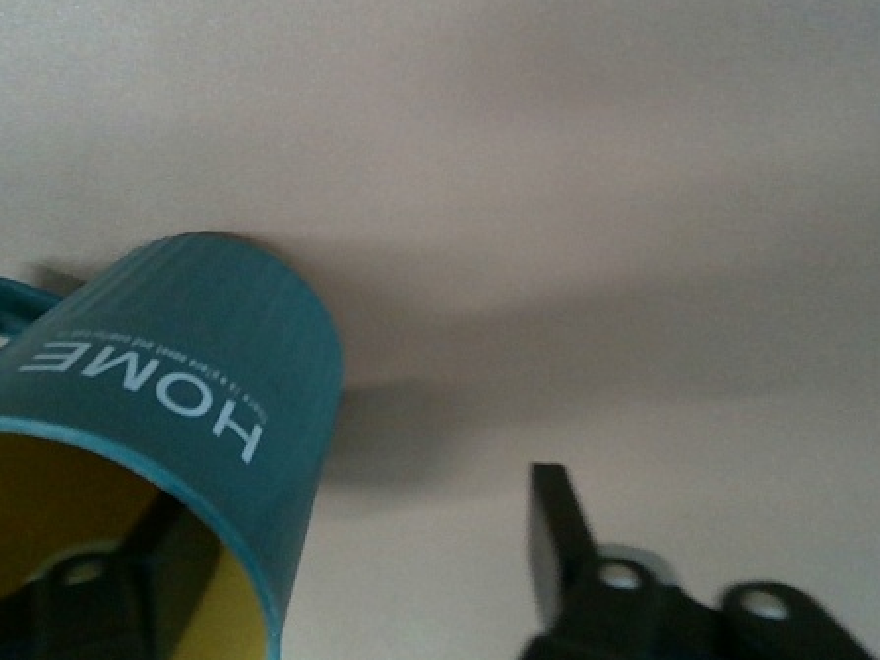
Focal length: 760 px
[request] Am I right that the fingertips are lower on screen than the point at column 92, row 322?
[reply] yes
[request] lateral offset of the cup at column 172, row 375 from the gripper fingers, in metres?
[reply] 0.036 to the left
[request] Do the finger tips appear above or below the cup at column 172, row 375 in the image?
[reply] below
